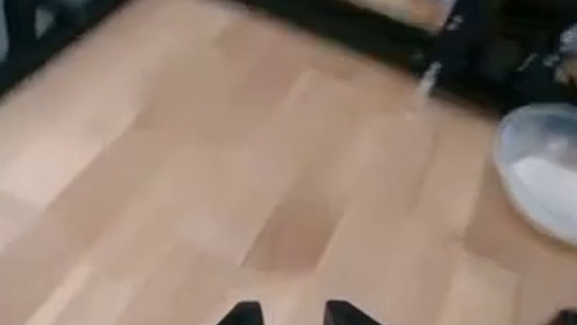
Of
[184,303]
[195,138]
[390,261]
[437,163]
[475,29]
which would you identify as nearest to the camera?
[184,303]

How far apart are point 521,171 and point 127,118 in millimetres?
339

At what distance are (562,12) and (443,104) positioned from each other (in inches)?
5.04

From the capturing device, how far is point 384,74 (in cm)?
64.2

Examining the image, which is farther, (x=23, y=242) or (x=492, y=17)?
(x=492, y=17)

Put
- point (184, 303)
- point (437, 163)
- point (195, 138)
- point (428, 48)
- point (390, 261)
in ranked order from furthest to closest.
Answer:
1. point (428, 48)
2. point (437, 163)
3. point (195, 138)
4. point (390, 261)
5. point (184, 303)

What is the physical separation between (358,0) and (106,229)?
0.426 metres

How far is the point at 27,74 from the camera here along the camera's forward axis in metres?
0.515

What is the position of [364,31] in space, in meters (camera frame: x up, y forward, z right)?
(0.137, 0.671, 0.078)

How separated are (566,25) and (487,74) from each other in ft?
0.263

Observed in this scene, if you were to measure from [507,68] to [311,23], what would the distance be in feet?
0.657

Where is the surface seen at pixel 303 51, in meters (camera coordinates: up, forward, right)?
(0.111, 0.640, 0.013)

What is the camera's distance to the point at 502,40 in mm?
597

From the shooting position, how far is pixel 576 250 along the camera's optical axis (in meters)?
0.512

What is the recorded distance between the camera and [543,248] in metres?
0.505

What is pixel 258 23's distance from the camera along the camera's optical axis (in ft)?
2.167

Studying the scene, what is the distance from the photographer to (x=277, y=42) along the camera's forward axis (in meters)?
0.641

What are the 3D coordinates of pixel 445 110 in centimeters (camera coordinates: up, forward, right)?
(4.9, 61.7, 15.0)

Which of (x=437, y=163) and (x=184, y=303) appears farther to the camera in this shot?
(x=437, y=163)

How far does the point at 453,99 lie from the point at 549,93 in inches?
3.68

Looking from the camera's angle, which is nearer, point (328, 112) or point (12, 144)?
point (12, 144)

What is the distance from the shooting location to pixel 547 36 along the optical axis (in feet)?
1.950

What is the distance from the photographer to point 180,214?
0.445 meters
